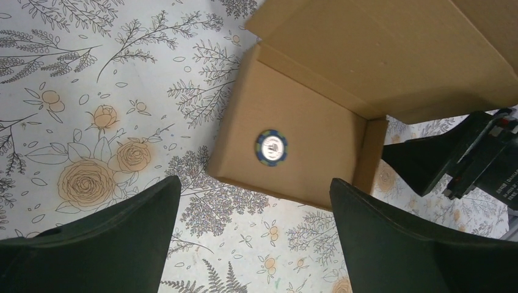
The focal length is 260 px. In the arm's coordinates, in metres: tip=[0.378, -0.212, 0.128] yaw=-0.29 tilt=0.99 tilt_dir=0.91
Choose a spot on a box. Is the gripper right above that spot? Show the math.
Box: pixel (355, 61)
Where the gripper would land: (197, 171)
Offset right in the picture ≈ 0.112 m
Offset up in the picture ≈ 0.098 m
Picture right, in the arm's axes = (cos(yaw), sin(yaw)) = (cos(-0.29), sin(-0.29)) = (0.958, -0.286)
Picture up, in the arm's axes = (-sin(yaw), cos(yaw)) = (0.286, 0.958)
Move = offset right × picture right + offset up × picture up = 0.112 × (0.958, -0.286) + 0.098 × (0.286, 0.958) = (0.135, 0.062) m
Target = tip + move = (0.378, -0.212) + (0.135, 0.062) = (0.513, -0.150) m
Distance to move = √(0.135² + 0.062²) = 0.149 m
Lined up (within 0.02 m)? 0.149 ≥ 0.02, so no
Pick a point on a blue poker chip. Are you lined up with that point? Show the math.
Blue poker chip: pixel (272, 143)
Where the gripper would land: (197, 171)
Offset right in the picture ≈ 0.076 m
Offset up in the picture ≈ 0.028 m
Picture right, in the arm's axes = (cos(yaw), sin(yaw)) = (cos(-0.29), sin(-0.29)) = (0.958, -0.286)
Picture up, in the arm's axes = (-sin(yaw), cos(yaw)) = (0.286, 0.958)
Move = offset right × picture right + offset up × picture up = 0.076 × (0.958, -0.286) + 0.028 × (0.286, 0.958) = (0.081, 0.005) m
Target = tip + move = (0.378, -0.212) + (0.081, 0.005) = (0.459, -0.207) m
Distance to move = √(0.081² + 0.005²) = 0.081 m
Lined up (within 0.02 m)? 0.081 ≥ 0.02, so no
